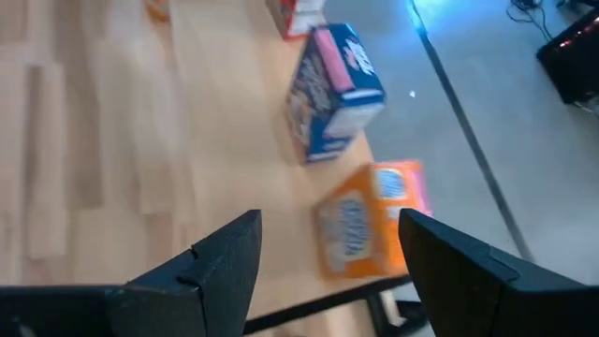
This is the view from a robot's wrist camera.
Distance of the surface at (555, 101) from the lens? No need to be exact. Write numbers in words.
eighty-three inches
Which is further off, the surface at (518, 236) or the surface at (48, 231)?
the surface at (518, 236)
Depth-wise, which is further back, the surface at (15, 208) or the surface at (577, 104)?
the surface at (577, 104)
Which sits in front relative to the camera, the surface at (432, 277) or the surface at (107, 166)?
the surface at (432, 277)
Estimate the true distance between the surface at (48, 231) and the surface at (518, 236). No need to be exact. Write numbers in words.
seventy-five inches
